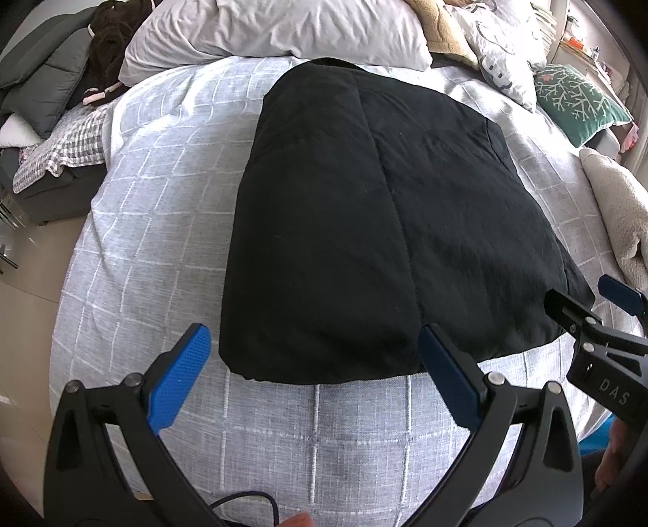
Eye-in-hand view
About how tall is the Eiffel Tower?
About 330 metres
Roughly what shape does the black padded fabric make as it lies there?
A rough trapezoid, wider towards me
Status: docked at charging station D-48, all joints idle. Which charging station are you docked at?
D-48
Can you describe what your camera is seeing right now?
I'm looking down at a bed with a grey checked cover and a large black padded piece of fabric lying on it. Pillows and cushions are at the far end, and a dark seat with cushions and a checked cloth is off to the left. My black gripper arms with blue pads reach in from the bottom of the view.
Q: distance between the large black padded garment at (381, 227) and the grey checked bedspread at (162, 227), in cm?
23.1
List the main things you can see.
Bed, black padded fabric, pillows, cushions, checked cloth, gripper arms
